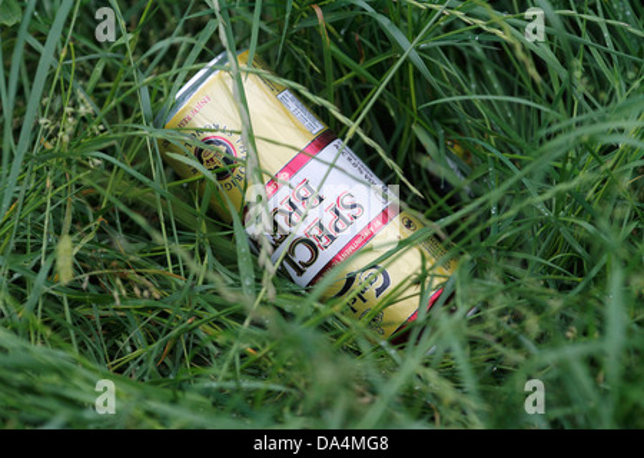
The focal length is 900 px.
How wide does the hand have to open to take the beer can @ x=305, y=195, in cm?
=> I'd estimate 6.6 cm.
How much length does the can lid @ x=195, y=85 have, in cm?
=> It's 4.7 cm long.
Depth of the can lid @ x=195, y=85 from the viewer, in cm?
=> Maybe 44.4 cm.
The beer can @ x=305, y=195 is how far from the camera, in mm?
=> About 437 mm.
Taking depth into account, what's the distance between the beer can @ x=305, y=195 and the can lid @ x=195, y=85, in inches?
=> That's roughly 3.1 in.
